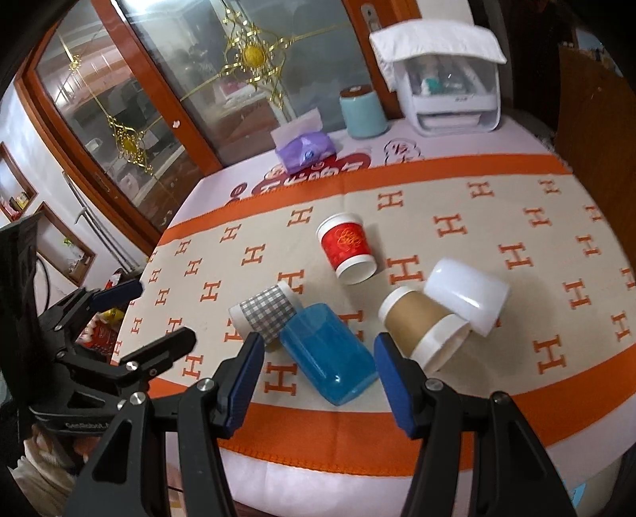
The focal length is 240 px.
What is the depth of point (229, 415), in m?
0.070
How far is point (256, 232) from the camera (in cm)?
48.0
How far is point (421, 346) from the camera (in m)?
0.200
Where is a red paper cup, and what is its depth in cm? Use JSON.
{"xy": [341, 236], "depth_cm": 30.8}
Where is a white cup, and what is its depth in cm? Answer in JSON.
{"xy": [467, 291], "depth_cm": 21.6}
